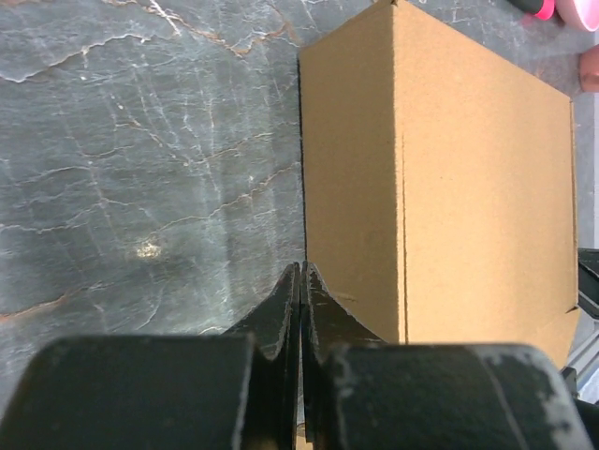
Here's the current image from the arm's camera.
the point at (236, 187) depth (from camera): 17.3 cm.
the point at (211, 84) camera distance: 16.4 cm.
distance from the point at (418, 147) to the point at (236, 187): 8.5 cm.
